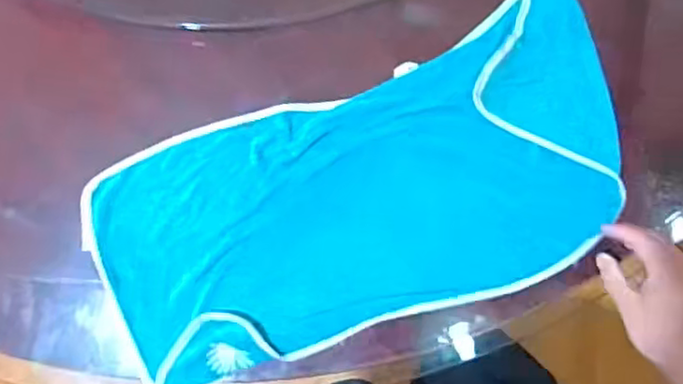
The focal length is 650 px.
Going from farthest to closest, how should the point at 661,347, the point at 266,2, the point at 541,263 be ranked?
the point at 266,2 > the point at 541,263 > the point at 661,347

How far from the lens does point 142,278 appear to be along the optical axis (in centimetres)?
67.3

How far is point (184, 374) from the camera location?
0.662m

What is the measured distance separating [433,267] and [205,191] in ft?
0.804

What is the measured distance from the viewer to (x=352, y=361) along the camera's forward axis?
66.0cm

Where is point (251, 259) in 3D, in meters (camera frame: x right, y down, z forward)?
(-0.090, 0.068, 0.672)

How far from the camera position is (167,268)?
67.5 cm

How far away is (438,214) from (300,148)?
15.7 centimetres

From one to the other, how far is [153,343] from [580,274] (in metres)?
0.456

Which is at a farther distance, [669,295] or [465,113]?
[465,113]

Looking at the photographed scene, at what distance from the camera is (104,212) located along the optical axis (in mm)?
677

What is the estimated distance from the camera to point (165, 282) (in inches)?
26.52

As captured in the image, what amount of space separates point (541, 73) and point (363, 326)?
1.048 feet

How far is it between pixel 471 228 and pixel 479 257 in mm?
30

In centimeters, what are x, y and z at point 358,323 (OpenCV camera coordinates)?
(1.8, 13.2, 66.6)

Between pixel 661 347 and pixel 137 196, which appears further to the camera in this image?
pixel 137 196

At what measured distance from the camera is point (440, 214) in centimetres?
67.1

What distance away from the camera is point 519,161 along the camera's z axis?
2.190 ft

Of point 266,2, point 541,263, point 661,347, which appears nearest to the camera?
point 661,347

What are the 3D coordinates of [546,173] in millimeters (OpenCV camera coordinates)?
(213, -19, 663)

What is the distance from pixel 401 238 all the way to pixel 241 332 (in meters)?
0.185

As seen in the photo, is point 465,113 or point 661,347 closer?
point 661,347

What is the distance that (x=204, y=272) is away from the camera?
0.673 m
